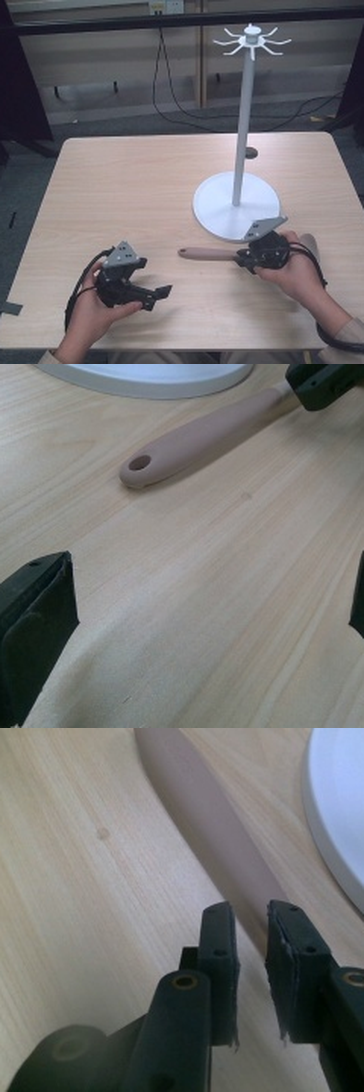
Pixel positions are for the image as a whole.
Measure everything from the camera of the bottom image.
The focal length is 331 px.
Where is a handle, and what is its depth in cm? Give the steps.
Position in the image: (219, 834)
Edge pixels: (189, 846), (237, 817)
Apparent span = sqrt((237 - 189)**2 + (846 - 817)**2) = 56 px
Actual span ~ 2.7 cm
Depth = focal length * actual span / apparent span = 331 * 2.7 / 56 = 16.0 cm
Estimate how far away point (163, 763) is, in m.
0.163
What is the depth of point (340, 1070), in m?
0.067
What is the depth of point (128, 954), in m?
0.129
